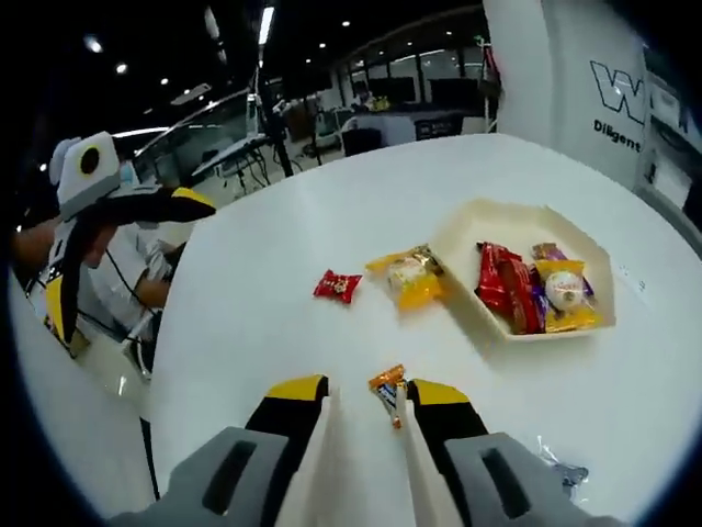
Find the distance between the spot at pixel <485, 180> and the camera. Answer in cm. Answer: It's 37.9 centimeters away.
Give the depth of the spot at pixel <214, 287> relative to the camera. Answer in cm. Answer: Somewhere near 27.5 centimeters.
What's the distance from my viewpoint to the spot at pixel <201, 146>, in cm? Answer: It's about 341.6 centimeters away.
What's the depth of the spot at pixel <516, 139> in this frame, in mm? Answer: About 666 millimeters.
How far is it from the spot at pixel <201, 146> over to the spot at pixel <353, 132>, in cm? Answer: I'd say 363.2 centimeters.
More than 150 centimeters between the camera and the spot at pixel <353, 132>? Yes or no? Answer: yes
